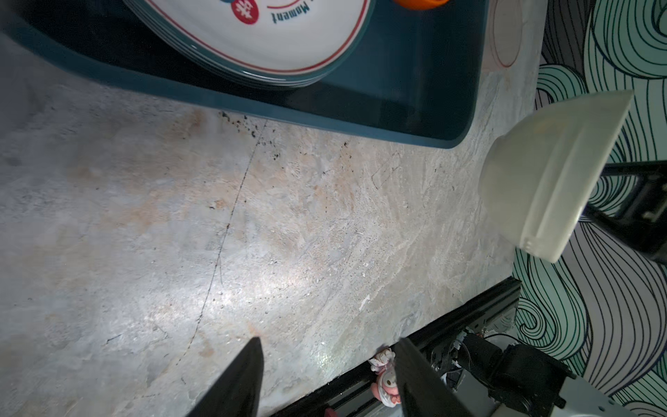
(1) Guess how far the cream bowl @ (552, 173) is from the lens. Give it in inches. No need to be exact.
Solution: 6 in.
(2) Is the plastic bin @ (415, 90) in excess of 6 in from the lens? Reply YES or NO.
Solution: YES.
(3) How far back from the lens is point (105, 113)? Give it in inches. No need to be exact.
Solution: 6 in.
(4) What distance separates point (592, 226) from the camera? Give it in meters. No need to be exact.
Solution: 0.52 m.
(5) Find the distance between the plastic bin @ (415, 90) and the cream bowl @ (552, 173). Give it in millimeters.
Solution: 200 mm.
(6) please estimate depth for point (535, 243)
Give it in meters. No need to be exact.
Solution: 0.16 m.
